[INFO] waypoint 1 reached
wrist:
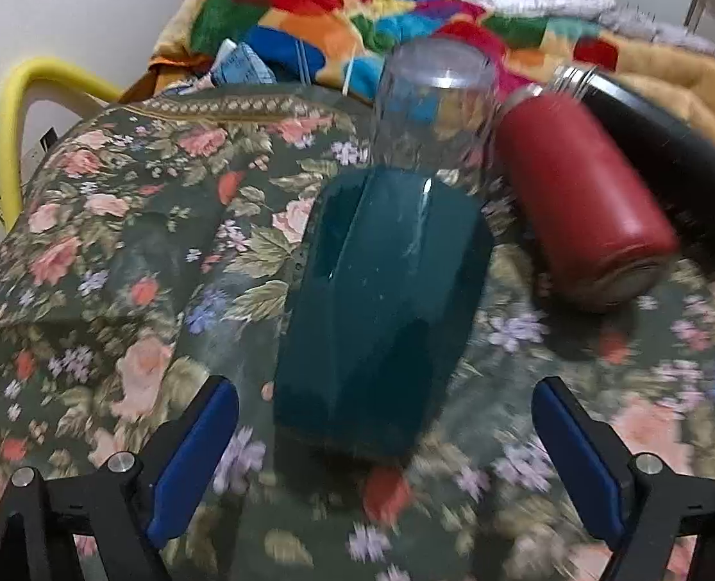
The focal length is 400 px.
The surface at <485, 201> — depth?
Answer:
8.5 inches
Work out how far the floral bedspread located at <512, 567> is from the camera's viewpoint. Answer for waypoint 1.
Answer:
4.5 inches
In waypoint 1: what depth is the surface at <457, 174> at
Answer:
7.4 inches
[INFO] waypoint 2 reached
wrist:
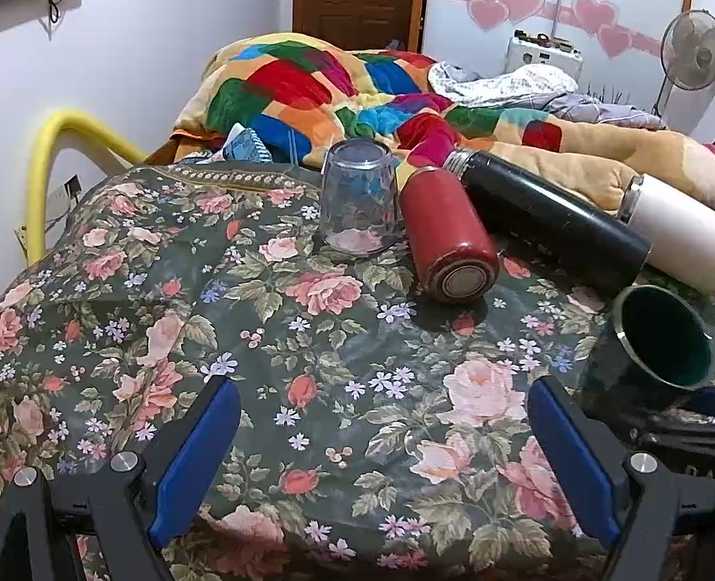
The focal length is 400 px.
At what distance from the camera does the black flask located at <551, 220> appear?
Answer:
11.8 inches
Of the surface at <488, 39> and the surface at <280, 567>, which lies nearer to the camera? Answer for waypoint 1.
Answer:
the surface at <280, 567>
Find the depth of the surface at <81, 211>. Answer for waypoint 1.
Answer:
10.4 inches
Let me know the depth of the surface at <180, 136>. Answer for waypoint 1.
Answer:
16.8 inches
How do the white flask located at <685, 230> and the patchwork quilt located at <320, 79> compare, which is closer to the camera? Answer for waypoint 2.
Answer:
the white flask
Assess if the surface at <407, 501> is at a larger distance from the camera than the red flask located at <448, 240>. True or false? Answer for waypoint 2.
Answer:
false
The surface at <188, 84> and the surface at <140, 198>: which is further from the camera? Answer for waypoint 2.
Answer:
the surface at <188, 84>
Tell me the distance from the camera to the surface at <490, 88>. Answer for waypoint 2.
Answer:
35.1 inches
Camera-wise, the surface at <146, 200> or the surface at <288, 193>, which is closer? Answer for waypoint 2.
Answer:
the surface at <288, 193>
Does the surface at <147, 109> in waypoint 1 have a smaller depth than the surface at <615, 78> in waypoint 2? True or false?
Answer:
true
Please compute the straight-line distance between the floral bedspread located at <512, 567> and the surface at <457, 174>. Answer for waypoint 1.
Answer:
7.2 inches
